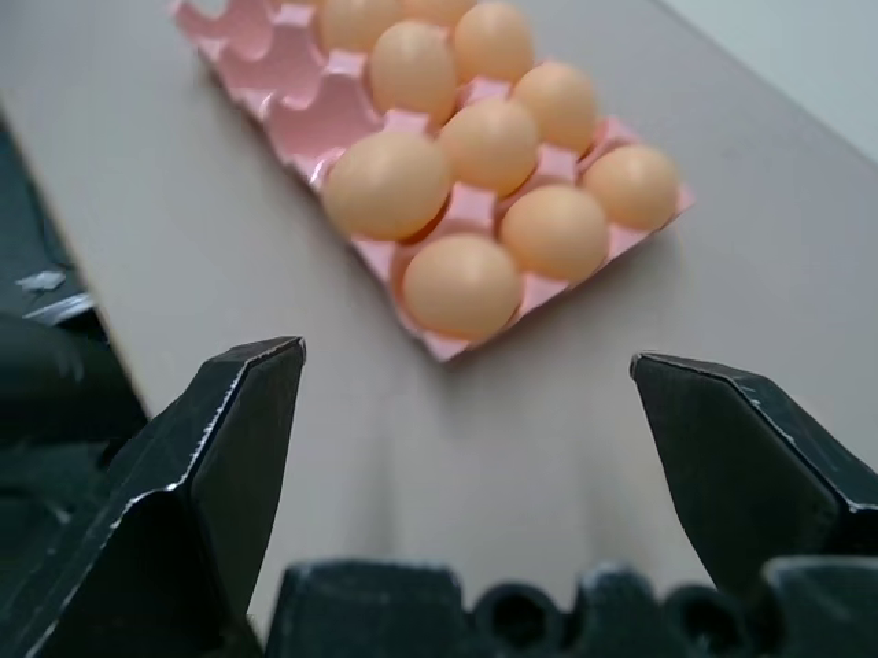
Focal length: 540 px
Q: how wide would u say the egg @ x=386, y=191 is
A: I'd say 46 millimetres.
